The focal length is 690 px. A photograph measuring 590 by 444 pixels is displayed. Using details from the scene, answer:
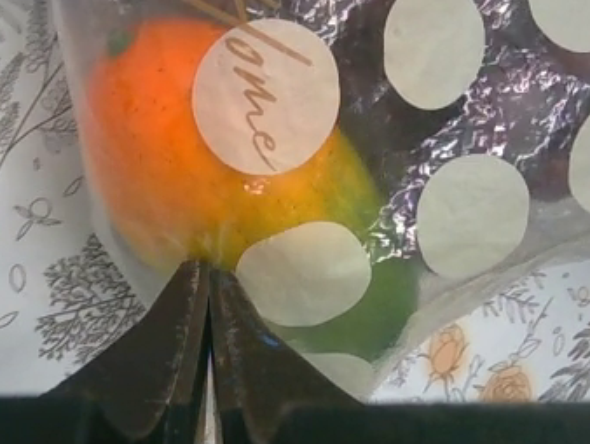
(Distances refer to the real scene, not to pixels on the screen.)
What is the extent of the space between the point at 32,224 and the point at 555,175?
0.437 feet

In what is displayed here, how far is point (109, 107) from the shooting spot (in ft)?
0.450

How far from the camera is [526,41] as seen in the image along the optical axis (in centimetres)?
15.7

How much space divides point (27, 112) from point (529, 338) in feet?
0.692

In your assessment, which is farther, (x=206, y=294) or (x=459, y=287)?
(x=459, y=287)

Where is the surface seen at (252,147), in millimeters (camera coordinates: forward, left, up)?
(136, 9, 15)

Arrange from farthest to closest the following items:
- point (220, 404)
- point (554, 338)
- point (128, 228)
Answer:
point (554, 338), point (128, 228), point (220, 404)

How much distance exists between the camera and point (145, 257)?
15.0 centimetres

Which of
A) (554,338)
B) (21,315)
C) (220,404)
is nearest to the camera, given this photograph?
(220,404)

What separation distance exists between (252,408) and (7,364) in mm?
133

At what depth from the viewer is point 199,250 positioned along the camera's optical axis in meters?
0.144

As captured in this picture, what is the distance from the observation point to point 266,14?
0.133m

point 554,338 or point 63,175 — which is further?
point 554,338

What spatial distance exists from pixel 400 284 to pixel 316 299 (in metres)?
0.020

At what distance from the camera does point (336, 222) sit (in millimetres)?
145

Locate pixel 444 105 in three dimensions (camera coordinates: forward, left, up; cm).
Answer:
(15.1, -3.2, 2.5)

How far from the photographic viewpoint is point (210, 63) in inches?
5.20

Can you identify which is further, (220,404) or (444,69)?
(444,69)

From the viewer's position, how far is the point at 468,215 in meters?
0.157

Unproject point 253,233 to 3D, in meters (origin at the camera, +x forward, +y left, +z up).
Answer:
(0.141, 0.009, -0.002)

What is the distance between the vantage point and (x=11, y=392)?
7.26 inches

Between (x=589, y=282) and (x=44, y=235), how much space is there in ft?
0.733
